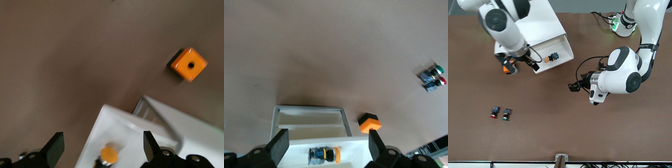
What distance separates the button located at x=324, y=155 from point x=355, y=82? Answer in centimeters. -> Around 27.8cm.
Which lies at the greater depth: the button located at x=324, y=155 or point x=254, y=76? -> Point x=254, y=76.
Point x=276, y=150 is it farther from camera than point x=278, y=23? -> No.
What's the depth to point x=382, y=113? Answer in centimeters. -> Around 69.5cm.
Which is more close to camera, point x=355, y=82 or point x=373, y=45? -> Point x=373, y=45.
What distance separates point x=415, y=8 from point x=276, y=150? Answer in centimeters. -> Around 45.2cm.
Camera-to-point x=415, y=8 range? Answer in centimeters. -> Around 36.7cm.
